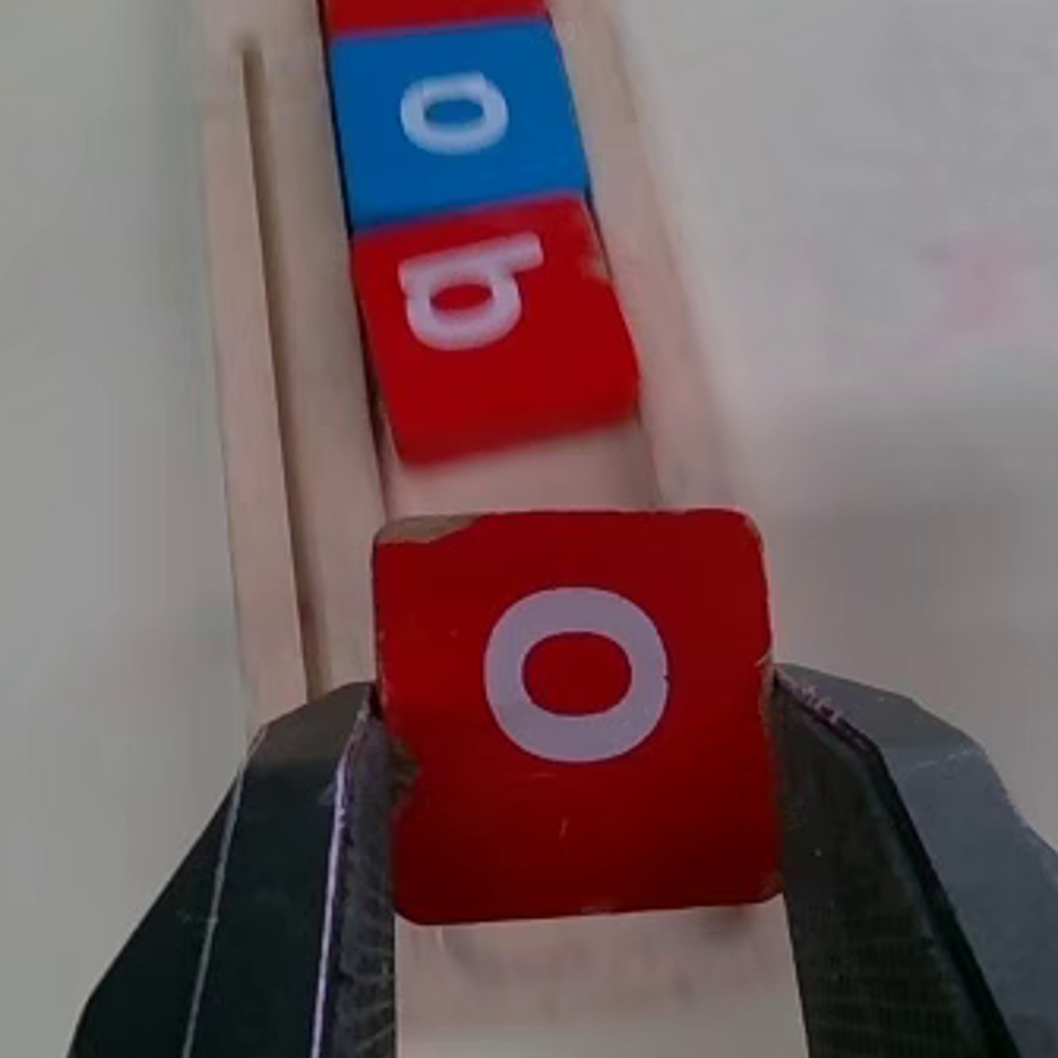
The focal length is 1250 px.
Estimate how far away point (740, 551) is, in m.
0.102
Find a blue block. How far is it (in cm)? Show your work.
Position in the image: (456, 118)
Edges: (338, 135), (569, 99)
Apparent size = sqrt((569 - 338)^2 + (135 - 99)^2) = 234 px
True size: about 3.2 cm
Depth = focal length * true size / apparent size = 1250 * 3.2 / 234 = 17.1 cm
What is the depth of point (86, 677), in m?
0.150
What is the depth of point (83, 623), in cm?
15.2
